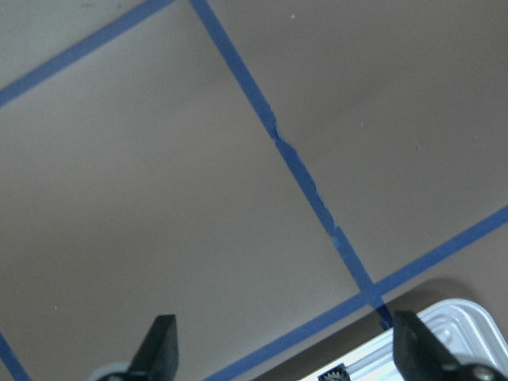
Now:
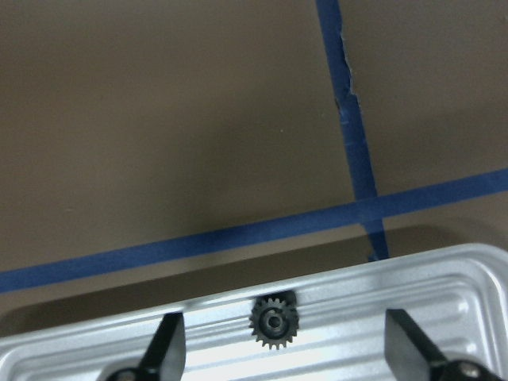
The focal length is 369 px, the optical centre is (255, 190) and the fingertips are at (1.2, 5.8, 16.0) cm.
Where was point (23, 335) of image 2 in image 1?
out of view
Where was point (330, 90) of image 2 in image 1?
[322, 228]
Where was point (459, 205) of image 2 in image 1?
[427, 272]
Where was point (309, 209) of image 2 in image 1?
[333, 305]
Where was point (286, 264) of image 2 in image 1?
[332, 345]
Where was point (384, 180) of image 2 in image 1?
[374, 272]
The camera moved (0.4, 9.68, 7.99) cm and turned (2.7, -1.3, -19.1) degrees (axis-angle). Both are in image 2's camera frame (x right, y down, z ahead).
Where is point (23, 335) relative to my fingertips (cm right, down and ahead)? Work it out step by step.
In image 1: out of view, so can't triangulate
Estimated depth ≈ 16.9 cm
Right of the camera = (x − centre x) × depth ÷ focal length = (23 − 255) × 16.9 ÷ 369 = -10.6 cm
Down from the camera = (y − centre y) × depth ÷ focal length = (335 − 190) × 16.9 ÷ 369 = 6.6 cm
Offset = (right, down, depth) − fingertips = (-10.6, 6.6, 16.9) − (1.2, 5.8, 16.0) = (-11.8, 0.8, 0.9) cm
Between the fingers? no
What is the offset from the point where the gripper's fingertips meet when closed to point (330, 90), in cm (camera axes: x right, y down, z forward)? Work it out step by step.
In image 1: (322, 228)
Lens distortion: small
Without the rotation = (322, 228) rotated by (-2.7, 1.3, 19.1) degrees = (312, 267)
Disparity in y = 267 − 90 = 177 px
Pixels from centre = 267 − 190 = 77 px
Depth = (focal length × move down − pixels from centre × move ahead) ÷ disparity = (369 × 9.68 − 77 × 7.99) ÷ 177 = (3571.92 − 615.23) ÷ 177 = 2956.69 ÷ 177 = 16.7 cm
Right of the camera = (x − centre x) × depth ÷ focal length = (330 − 255) × 16.7 ÷ 369 = 3.4 cm
Down from the camera = (y − centre y) × depth ÷ focal length = (90 − 190) × 16.7 ÷ 369 = -4.5 cm
Offset = (right, down, depth) − fingertips = (3.4, -4.5, 16.7) − (1.2, 5.8, 16.0) = (2.2, -10.3, 0.7) cm
Between the fingers? no
